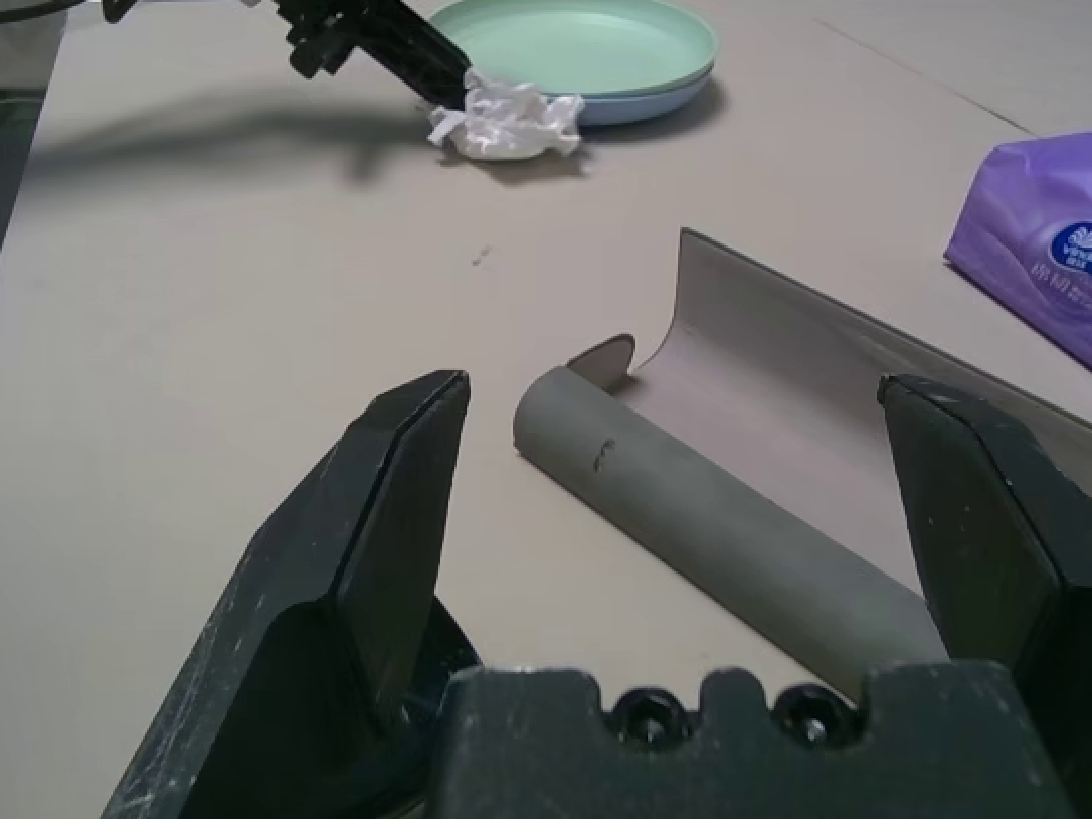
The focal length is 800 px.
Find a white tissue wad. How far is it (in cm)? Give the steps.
Location: (509, 123)
Endpoints: (497, 160), (516, 84)
Size in the image = sqrt((516 - 497)^2 + (160 - 84)^2) = 78 px
Real size ≈ 4.2 cm
Distance from the camera = focal length * real size / size in the image = 800 * 4.2 / 78 = 43.1 cm
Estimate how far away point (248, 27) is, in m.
0.56
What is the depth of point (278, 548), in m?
0.08
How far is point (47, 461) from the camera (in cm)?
23.6
